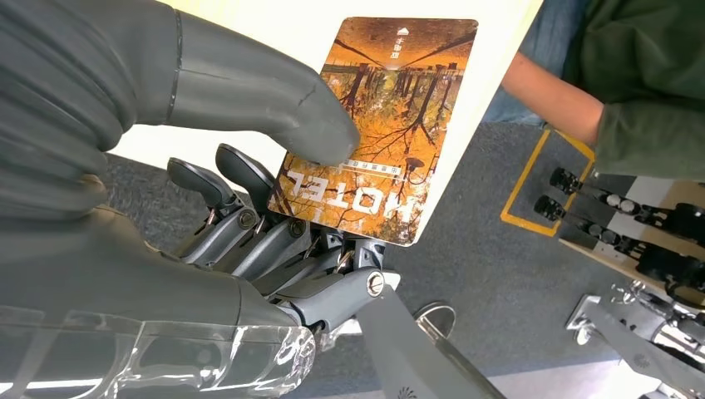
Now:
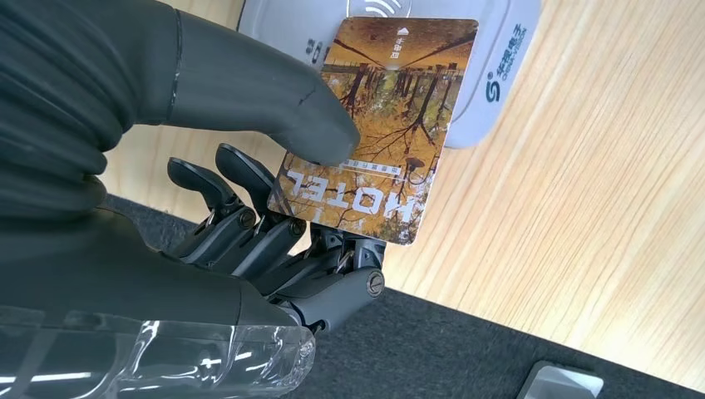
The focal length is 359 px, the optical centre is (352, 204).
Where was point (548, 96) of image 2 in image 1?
out of view
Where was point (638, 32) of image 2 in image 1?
out of view
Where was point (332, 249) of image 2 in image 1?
moved
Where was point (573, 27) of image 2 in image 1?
out of view
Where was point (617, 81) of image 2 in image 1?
out of view
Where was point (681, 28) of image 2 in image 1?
out of view
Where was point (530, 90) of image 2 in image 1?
out of view
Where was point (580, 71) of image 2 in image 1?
out of view
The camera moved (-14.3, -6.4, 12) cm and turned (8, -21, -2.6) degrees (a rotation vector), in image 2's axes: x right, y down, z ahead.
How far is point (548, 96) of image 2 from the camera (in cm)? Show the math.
In image 1: out of view, so can't triangulate
Depth ≈ 19.9 cm
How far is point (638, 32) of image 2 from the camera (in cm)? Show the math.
In image 1: out of view, so can't triangulate
Depth ≈ 19.6 cm
